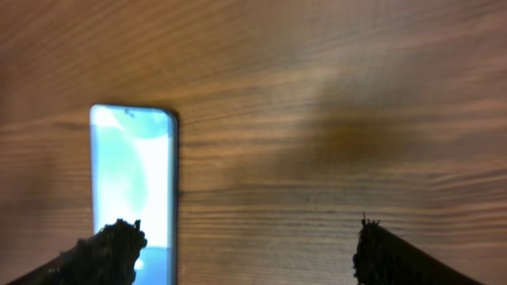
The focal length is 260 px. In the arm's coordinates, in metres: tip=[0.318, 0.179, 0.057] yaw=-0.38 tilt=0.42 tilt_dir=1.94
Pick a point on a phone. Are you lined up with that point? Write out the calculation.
Phone: pixel (132, 131)
Spot straight below the gripper: (284, 183)
Offset right in the image ≈ -0.109 m
Offset up in the image ≈ 0.030 m
Image right, in the arm's axes = (cos(yaw), sin(yaw)) = (cos(-0.38), sin(-0.38)) = (0.929, -0.371)
Image up, in the arm's axes = (-sin(yaw), cos(yaw)) = (0.371, 0.929)
Move = offset right × image right + offset up × image up = -0.109 × (0.929, -0.371) + 0.030 × (0.371, 0.929) = (-0.090, 0.068) m
New position = tip + move = (0.318, 0.179) + (-0.090, 0.068) = (0.228, 0.247) m
Length of the move = √((-0.090)² + 0.068²) = 0.113 m
Lined up (within 0.02 m)? 0.113 ≥ 0.02, so no
